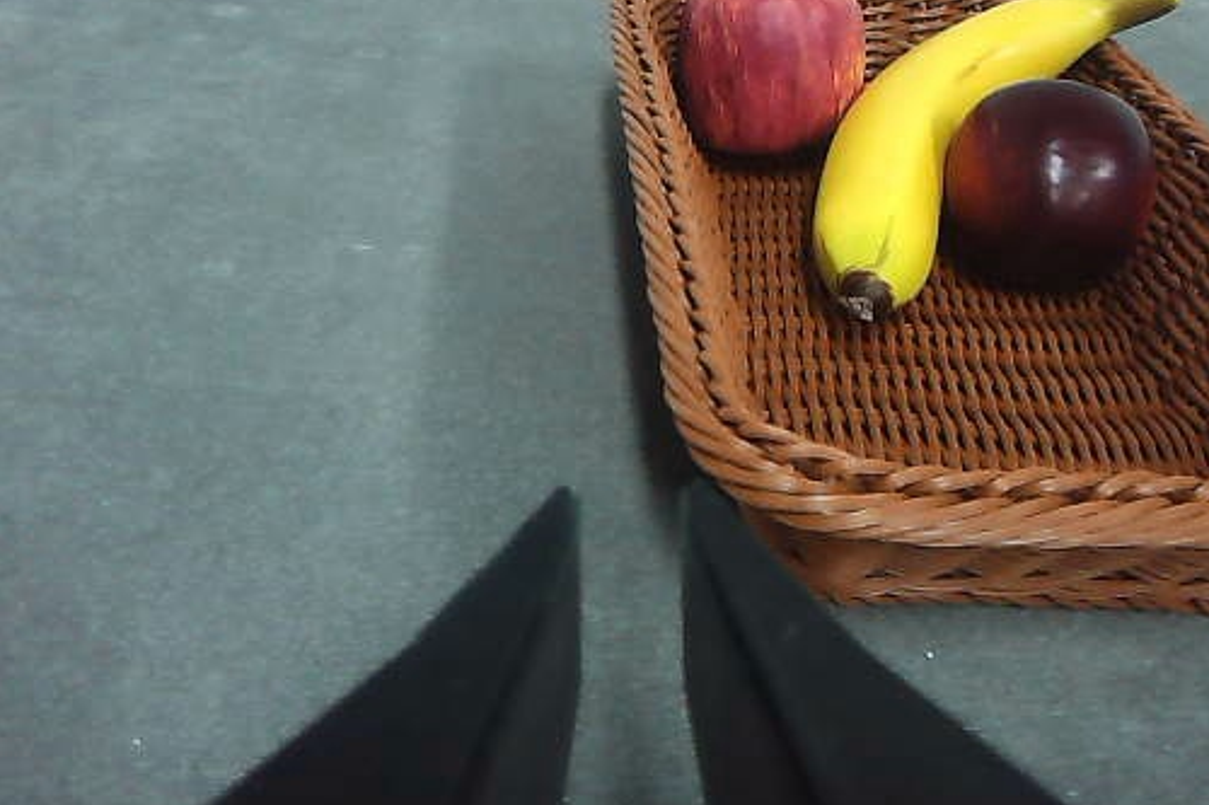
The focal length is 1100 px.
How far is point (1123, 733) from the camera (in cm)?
24.0
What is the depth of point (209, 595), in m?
0.242
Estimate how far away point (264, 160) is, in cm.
40.0
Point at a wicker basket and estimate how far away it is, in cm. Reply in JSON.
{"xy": [1159, 436], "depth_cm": 31.0}
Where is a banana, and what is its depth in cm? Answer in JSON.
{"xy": [881, 182], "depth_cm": 33.7}
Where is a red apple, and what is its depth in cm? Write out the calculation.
Location: (772, 59)
Edges: (680, 56), (864, 56)
Size in the image = 864 - 680 = 184 px
Real size ≈ 6.6 cm
Distance from the camera = focal length * real size / size in the image = 1100 * 6.6 / 184 = 39.5 cm
